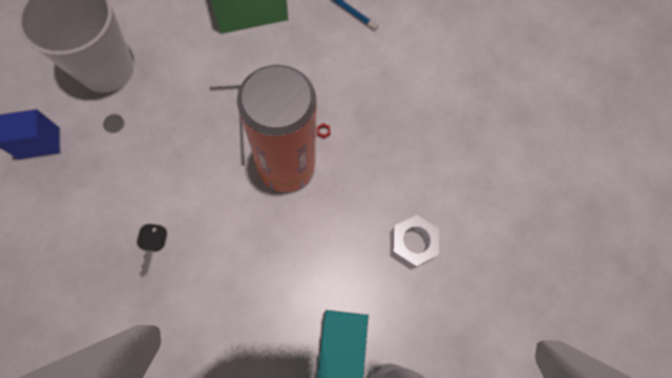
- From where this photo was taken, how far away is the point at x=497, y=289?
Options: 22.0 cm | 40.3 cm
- 40.3 cm
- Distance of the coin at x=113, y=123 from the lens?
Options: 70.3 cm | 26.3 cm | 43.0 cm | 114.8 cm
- 43.0 cm
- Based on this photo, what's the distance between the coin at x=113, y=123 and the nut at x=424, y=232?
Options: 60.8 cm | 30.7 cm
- 30.7 cm
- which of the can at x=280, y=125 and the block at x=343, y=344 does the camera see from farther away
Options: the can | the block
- the block
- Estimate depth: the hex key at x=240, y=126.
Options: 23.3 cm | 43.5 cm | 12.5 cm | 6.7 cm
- 43.5 cm
